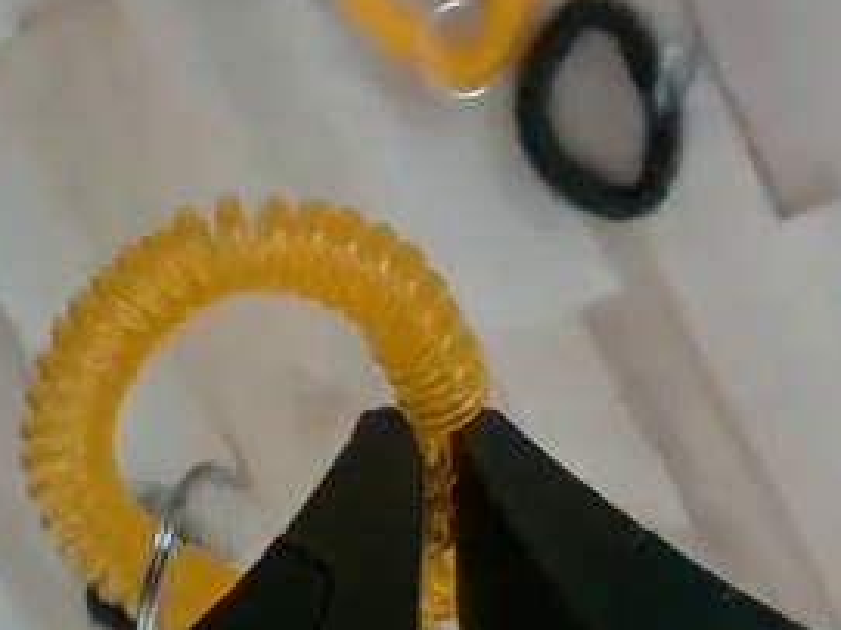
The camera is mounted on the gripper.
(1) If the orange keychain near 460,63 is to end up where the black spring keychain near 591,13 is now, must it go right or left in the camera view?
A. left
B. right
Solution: B.
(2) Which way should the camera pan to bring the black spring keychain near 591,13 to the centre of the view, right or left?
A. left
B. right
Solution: B.
